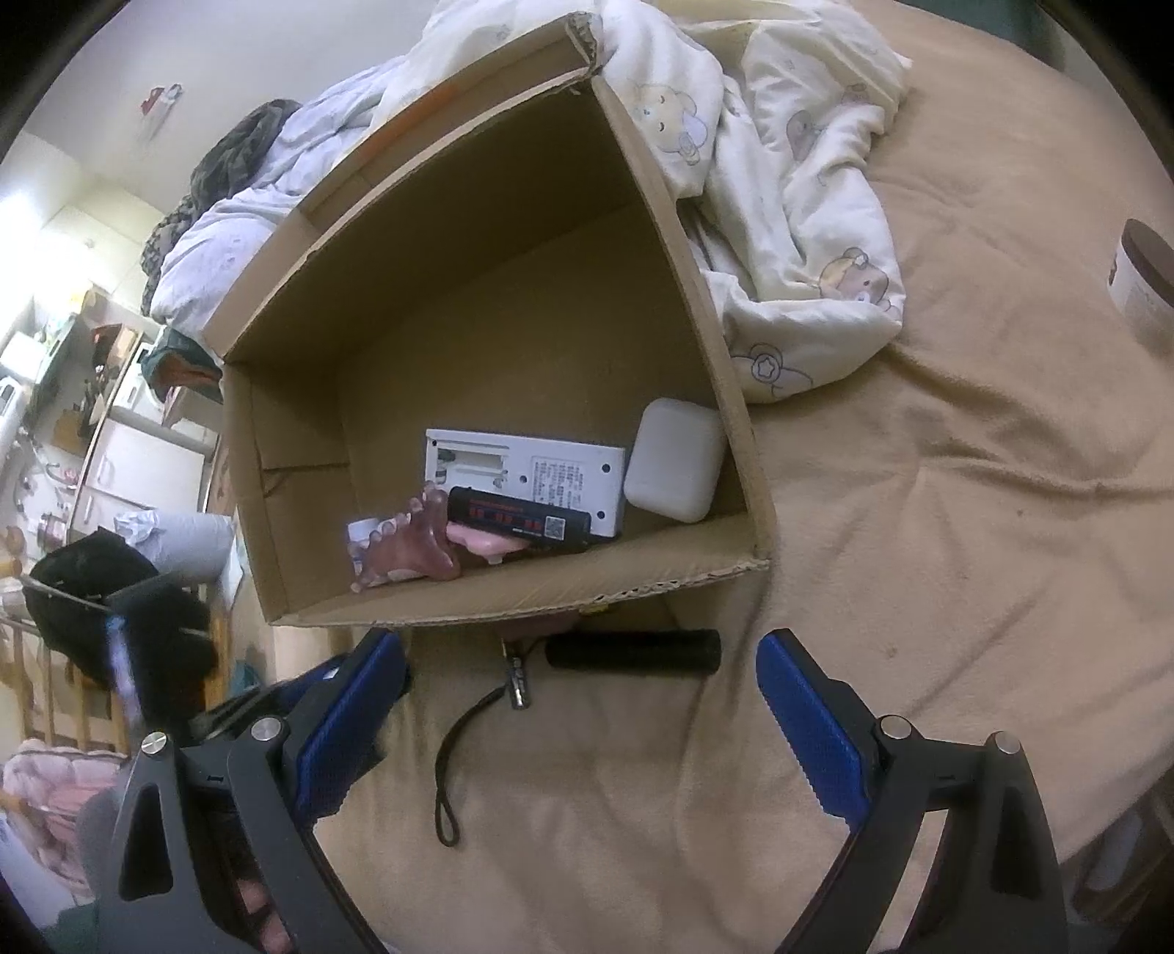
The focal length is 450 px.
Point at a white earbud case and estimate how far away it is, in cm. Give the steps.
Location: (676, 458)
Endpoints: (660, 515), (693, 403)
Size in pixels = √((693 − 660)² + (515 − 403)²) = 117 px
Physical size ≈ 5.4 cm
Distance = focal length × physical size / size in pixels = 450 × 5.4 / 117 = 20.8 cm
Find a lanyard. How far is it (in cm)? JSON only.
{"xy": [443, 754], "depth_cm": 23.1}
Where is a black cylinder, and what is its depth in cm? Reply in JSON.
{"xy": [638, 650], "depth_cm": 20.2}
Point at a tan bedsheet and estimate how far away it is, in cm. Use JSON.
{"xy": [954, 514], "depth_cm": 15.2}
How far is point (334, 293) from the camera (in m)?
0.207
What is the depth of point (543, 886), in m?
0.181
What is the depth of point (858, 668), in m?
0.157
